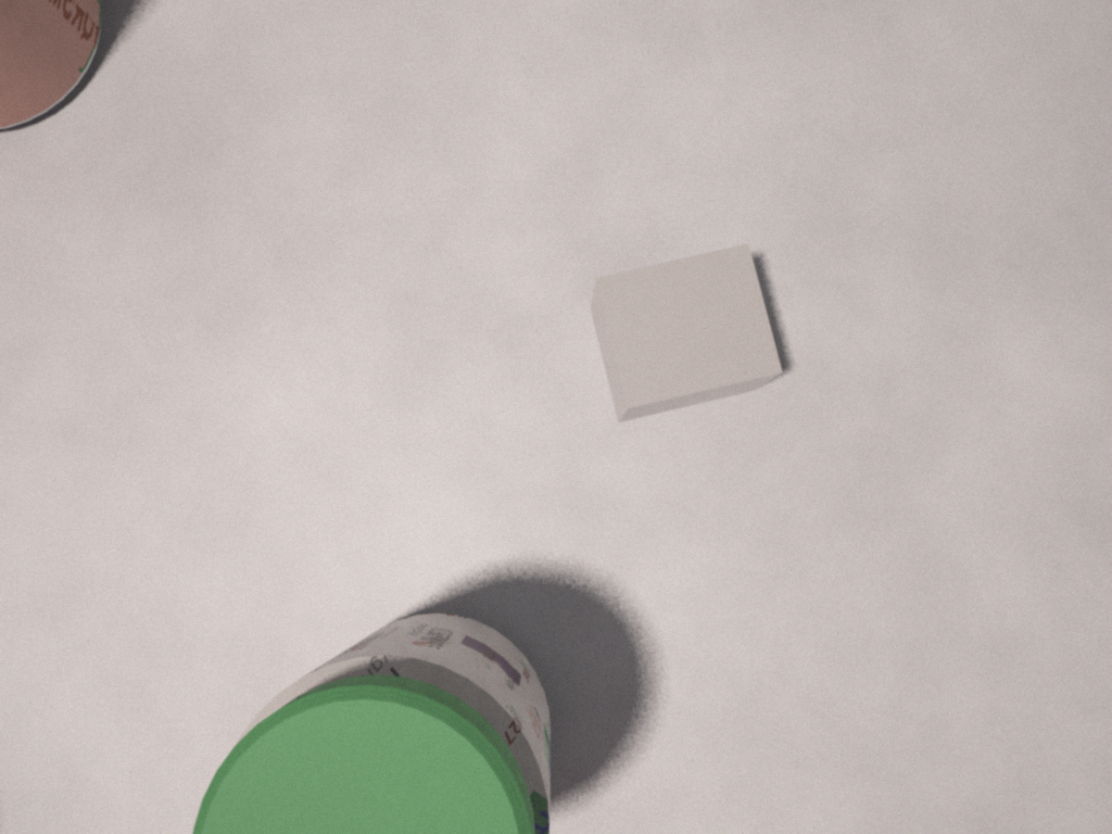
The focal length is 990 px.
At what distance from the camera does the spot at <1031, 448> appear in inches?
That's 10.7 inches.
what depth is the spot at <544, 775> at
Report lengths in inches.
Roughly 7.3 inches from the viewpoint.
Estimate depth: the block at <683, 333>. Report lengths in inches.
9.5 inches, roughly.
What's the distance to the spot at <446, 636> from the camera position in inches?
Roughly 8.6 inches from the viewpoint.
So how far is the spot at <738, 323> from the block at <683, 333> in inches?
~0.5 inches
From the camera, how far is the spot at <657, 246> in inches?
Estimated at 11.0 inches.
